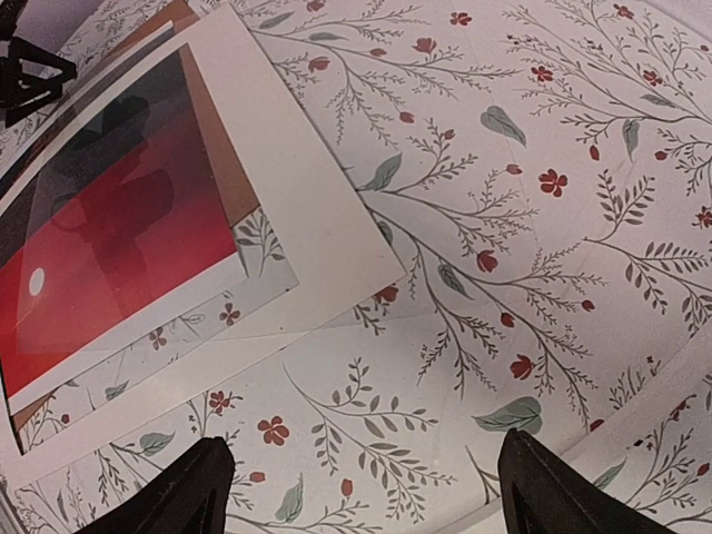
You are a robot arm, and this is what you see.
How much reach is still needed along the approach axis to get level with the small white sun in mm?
Approximately 158mm
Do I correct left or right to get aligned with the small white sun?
Left
